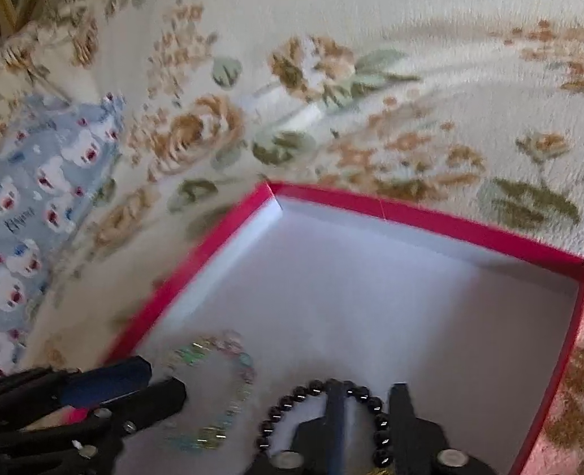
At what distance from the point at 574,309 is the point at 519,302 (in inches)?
1.07

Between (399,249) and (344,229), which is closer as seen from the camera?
(399,249)

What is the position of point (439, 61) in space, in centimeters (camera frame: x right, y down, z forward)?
(13.7, -18.7, 30.2)

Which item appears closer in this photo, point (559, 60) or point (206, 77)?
point (559, 60)

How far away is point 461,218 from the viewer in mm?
152

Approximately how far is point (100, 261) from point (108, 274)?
0.218ft

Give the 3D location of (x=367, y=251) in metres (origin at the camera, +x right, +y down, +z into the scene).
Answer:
(0.043, 0.008, 0.195)

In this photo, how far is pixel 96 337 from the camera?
0.906ft

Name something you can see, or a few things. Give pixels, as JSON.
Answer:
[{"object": "blue bear-print pouch", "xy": [31, 231]}]

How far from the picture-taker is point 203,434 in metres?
0.153

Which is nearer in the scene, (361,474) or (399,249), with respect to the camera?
(361,474)

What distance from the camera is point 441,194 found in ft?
0.669

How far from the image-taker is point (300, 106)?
372 mm

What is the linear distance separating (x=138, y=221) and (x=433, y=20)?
402mm

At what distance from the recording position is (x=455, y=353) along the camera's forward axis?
0.431 feet

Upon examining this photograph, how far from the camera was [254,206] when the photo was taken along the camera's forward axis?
248mm

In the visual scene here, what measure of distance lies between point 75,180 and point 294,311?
1.833 ft

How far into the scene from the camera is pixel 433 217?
6.47 inches
